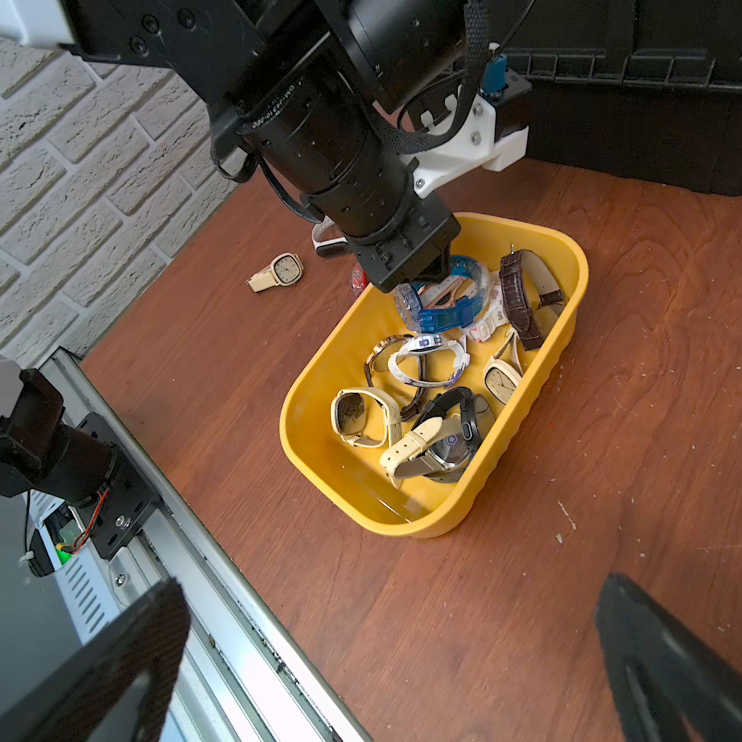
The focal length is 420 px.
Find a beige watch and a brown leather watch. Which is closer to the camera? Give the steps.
Beige watch: pixel (284, 271), depth ~ 51.3 cm
Brown leather watch: pixel (523, 261), depth ~ 32.1 cm
Compare the depths: 32.1 < 51.3
Closer to the camera: brown leather watch
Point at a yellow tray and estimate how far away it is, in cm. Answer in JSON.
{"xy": [420, 496], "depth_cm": 31.8}
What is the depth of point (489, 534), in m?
0.289
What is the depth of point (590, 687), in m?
0.231
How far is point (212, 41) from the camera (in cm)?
17.1
